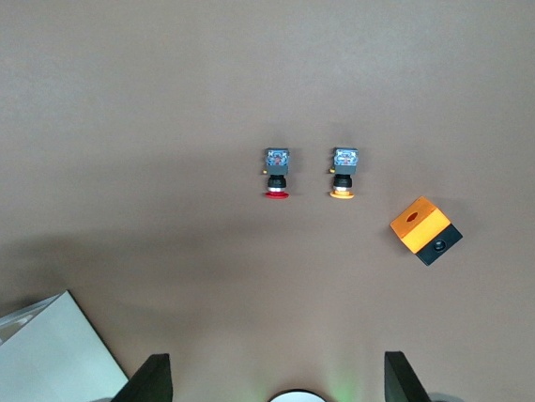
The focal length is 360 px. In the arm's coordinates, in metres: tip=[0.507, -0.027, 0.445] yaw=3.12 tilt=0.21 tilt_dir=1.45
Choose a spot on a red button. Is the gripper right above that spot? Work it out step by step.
Red button: pixel (275, 174)
Going straight down, the gripper lands at: (296, 175)
Offset right in the image ≈ -0.032 m
Offset up in the image ≈ 0.007 m
Image right, in the arm's axes = (cos(yaw), sin(yaw)) = (cos(3.12), sin(3.12)) = (-1.000, 0.022)
Image up, in the arm's axes = (-sin(yaw), cos(yaw)) = (-0.022, -1.000)
Move = offset right × image right + offset up × image up = -0.032 × (-1.000, 0.022) + 0.007 × (-0.022, -1.000) = (0.032, -0.008) m
Target = tip + move = (0.507, -0.027) + (0.032, -0.008) = (0.539, -0.035) m
Distance to move = √(0.032² + (-0.008)²) = 0.033 m
Lined up (within 0.02 m)? 0.033 ≥ 0.02, so no
